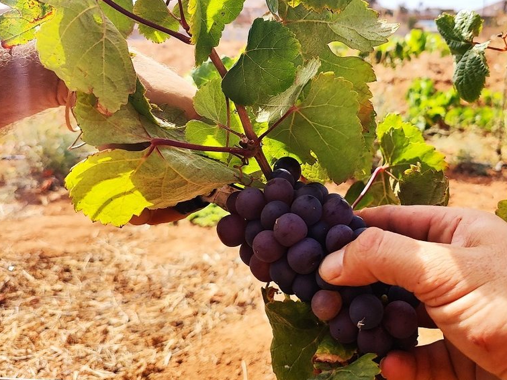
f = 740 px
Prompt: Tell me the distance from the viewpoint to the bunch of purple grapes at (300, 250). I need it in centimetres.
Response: ~47.7cm.

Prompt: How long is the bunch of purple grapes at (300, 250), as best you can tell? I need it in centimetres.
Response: ~14.8cm.

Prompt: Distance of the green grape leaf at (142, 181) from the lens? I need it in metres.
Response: ~0.500m.

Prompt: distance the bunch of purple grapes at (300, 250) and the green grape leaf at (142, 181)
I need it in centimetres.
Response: ~11.8cm.

